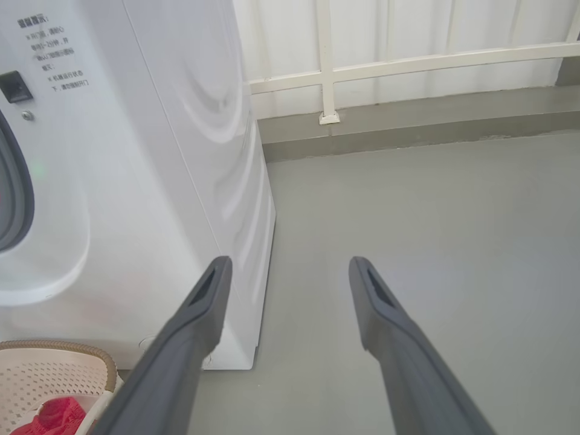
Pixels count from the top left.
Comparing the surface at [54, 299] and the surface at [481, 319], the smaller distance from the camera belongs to the surface at [54, 299].
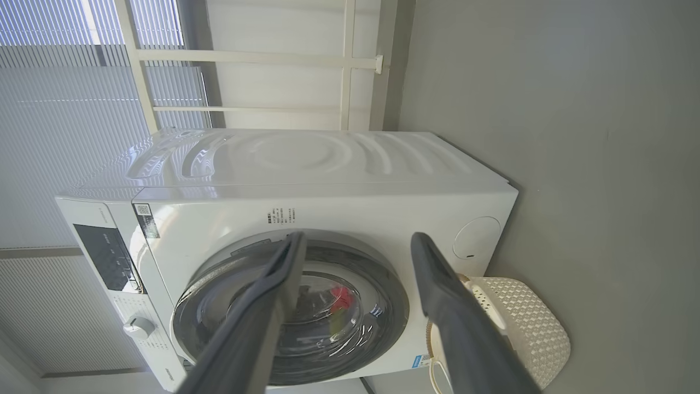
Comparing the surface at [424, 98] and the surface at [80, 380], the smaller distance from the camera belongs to the surface at [424, 98].
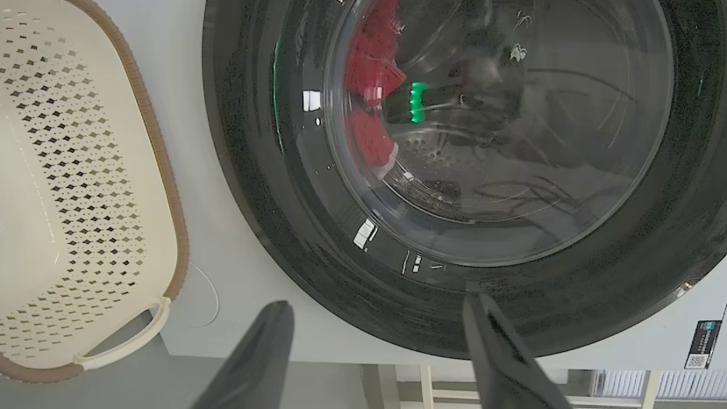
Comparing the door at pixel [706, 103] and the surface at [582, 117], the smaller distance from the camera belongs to the door at pixel [706, 103].
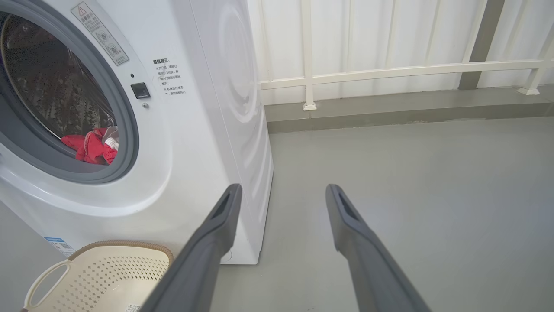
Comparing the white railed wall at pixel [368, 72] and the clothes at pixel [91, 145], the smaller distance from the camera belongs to the clothes.
